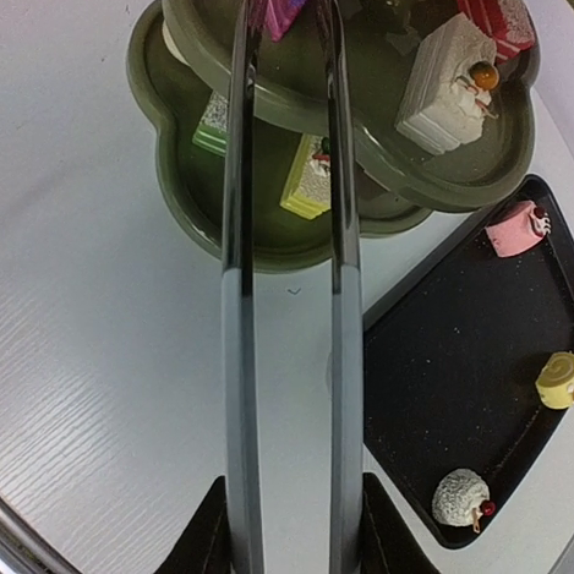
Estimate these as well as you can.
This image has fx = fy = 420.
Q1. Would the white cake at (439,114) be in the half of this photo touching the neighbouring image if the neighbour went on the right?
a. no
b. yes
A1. b.

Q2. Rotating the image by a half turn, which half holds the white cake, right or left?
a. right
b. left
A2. b.

